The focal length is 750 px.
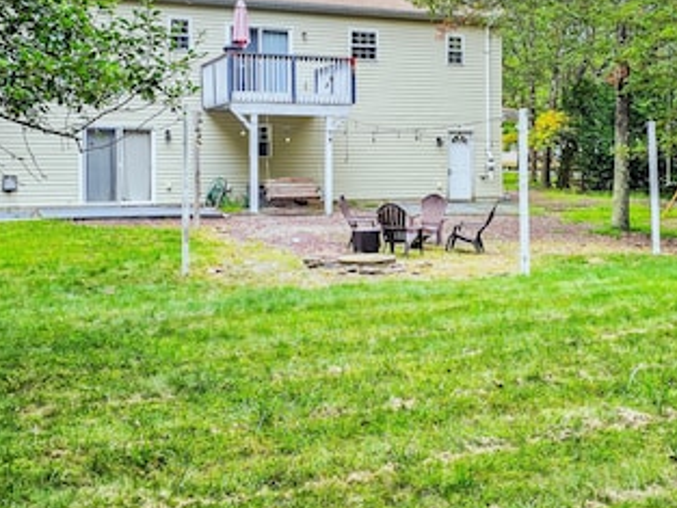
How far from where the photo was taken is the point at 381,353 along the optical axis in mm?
5294

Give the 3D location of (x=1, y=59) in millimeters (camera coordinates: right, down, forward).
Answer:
(-1753, -1036, 4102)

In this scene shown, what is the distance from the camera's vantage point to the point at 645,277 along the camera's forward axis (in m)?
7.66

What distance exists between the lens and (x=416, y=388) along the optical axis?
178 inches

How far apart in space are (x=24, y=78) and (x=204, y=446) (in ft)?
7.37

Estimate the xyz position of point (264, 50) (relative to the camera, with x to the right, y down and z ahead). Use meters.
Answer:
(-1.81, -5.11, 18.73)

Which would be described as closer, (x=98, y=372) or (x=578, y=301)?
(x=98, y=372)

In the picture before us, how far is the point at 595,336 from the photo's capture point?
17.8 ft

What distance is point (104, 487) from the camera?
11.4 ft

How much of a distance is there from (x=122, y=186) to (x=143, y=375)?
14124 millimetres

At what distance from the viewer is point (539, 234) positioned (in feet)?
43.1

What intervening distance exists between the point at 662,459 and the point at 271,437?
1.84m

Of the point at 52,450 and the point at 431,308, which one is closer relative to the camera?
the point at 52,450

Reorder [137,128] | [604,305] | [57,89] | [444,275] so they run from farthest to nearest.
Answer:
[137,128] → [444,275] → [604,305] → [57,89]

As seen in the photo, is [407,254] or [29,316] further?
[407,254]

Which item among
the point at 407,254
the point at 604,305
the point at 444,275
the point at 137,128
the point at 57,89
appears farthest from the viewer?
the point at 137,128

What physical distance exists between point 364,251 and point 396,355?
5.41m

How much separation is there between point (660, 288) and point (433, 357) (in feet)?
9.96

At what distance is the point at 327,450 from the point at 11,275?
622 centimetres

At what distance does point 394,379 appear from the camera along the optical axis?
470 cm

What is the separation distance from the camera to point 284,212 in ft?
56.3

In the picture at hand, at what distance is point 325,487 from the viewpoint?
10.9ft

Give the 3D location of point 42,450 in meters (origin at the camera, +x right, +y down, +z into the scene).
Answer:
(-1.37, 0.90, 3.90)
